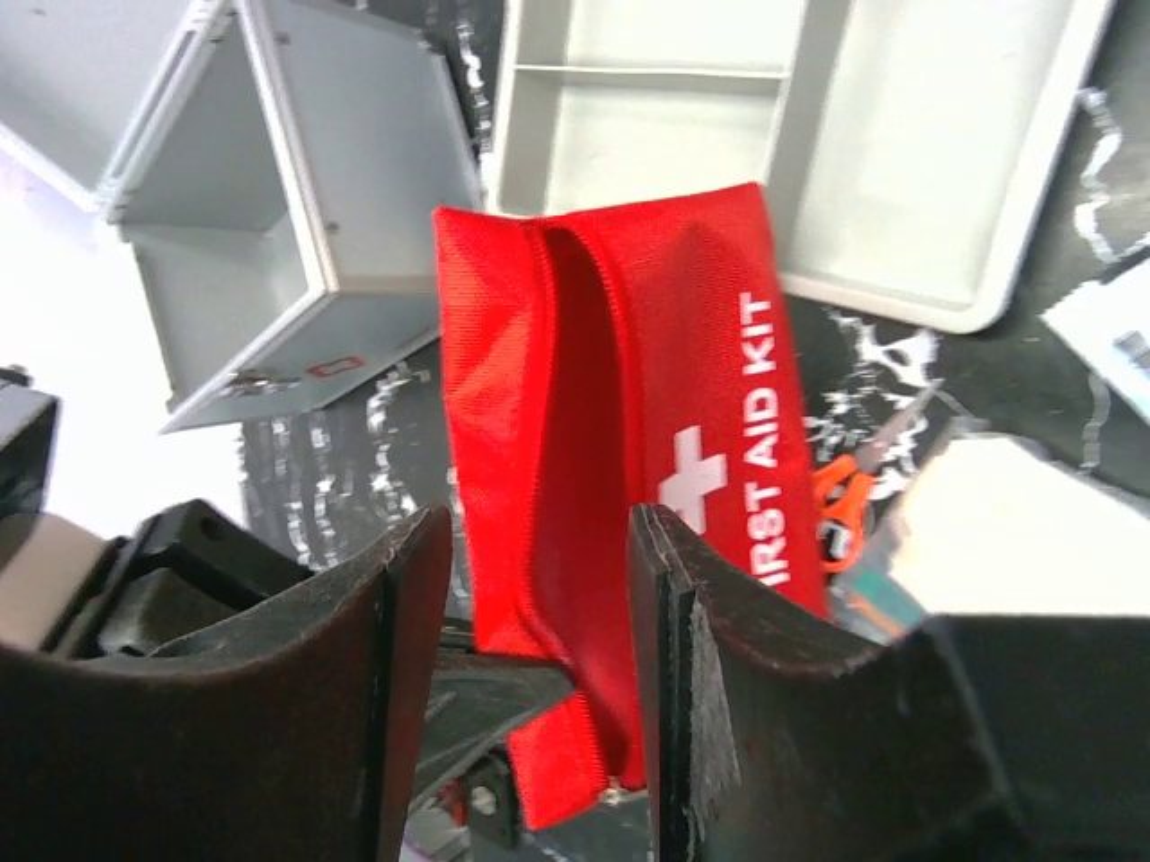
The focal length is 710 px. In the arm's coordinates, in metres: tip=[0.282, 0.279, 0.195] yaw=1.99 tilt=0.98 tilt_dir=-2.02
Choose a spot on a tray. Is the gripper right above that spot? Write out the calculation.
Tray: pixel (895, 124)
Going straight down, the gripper lands at: (859, 421)
Error right in the image ≈ 0.006 m
Error up in the image ≈ 0.110 m
Image right, in the arm's axes = (cos(yaw), sin(yaw)) = (cos(1.99), sin(1.99)) = (-0.407, 0.913)
Image up, in the arm's axes = (-sin(yaw), cos(yaw)) = (-0.913, -0.407)
Move = error right × image right + error up × image up = 0.006 × (-0.407, 0.913) + 0.110 × (-0.913, -0.407) = (-0.103, -0.039) m
New position = tip + move = (0.282, 0.279) + (-0.103, -0.039) = (0.179, 0.240) m
Length of the move = √((-0.103)² + (-0.039)²) = 0.110 m
Lined up (within 0.02 m)? 0.110 ≥ 0.02, so no
